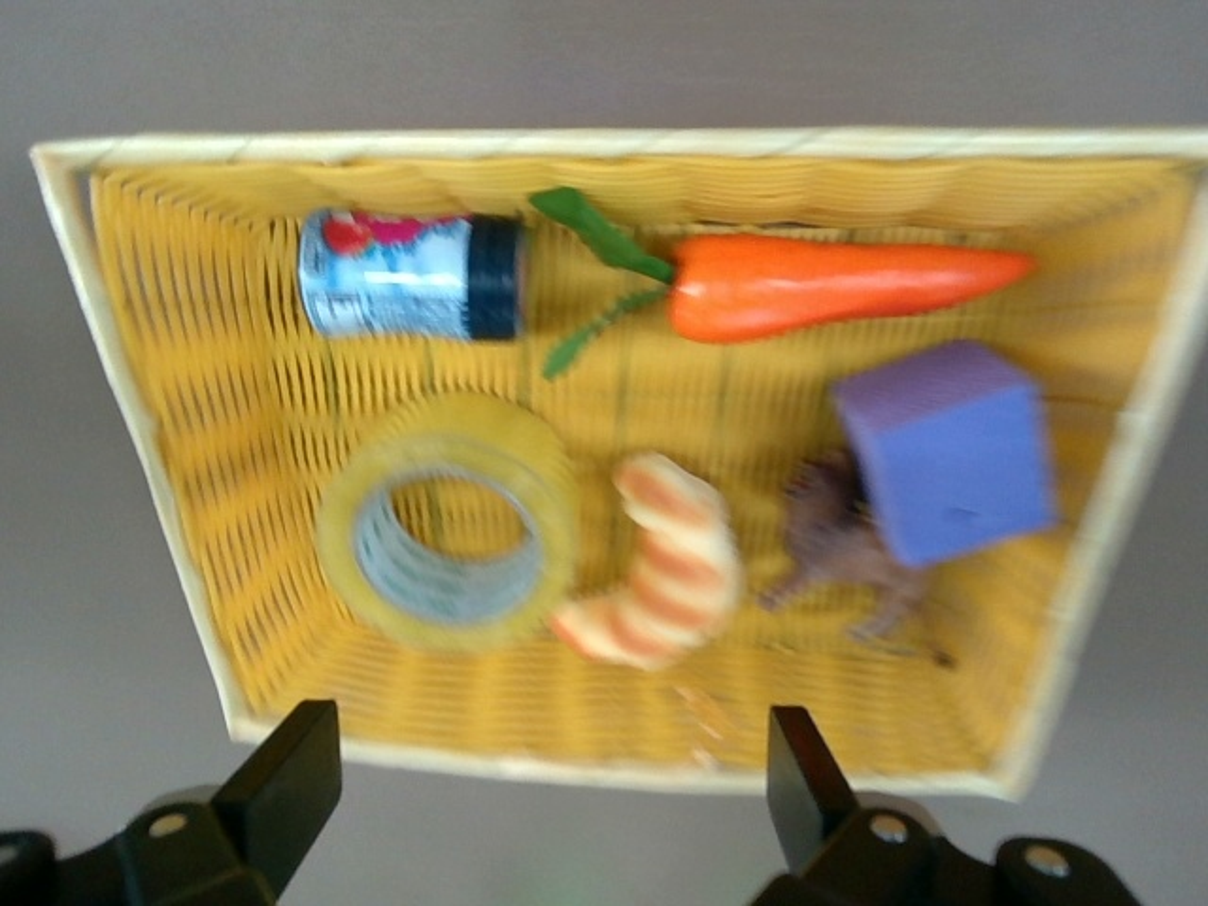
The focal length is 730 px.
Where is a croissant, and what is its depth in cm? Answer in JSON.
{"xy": [659, 567], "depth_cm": 33.5}
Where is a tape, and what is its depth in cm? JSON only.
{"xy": [448, 520], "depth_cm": 36.7}
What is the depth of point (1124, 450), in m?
0.266
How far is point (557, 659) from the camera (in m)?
0.392
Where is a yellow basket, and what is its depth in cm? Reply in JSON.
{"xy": [567, 144], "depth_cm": 22.4}
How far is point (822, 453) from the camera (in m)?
0.332
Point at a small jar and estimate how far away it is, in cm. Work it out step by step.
Pixel: (406, 278)
Endpoints: (298, 273), (519, 279)
Size in pixels = √((519 - 298)² + (279 - 273)²) = 221 px
True size ≈ 7.9 cm
Distance from the camera = focal length · true size / size in pixels = 730 · 7.9 / 221 = 26.1 cm
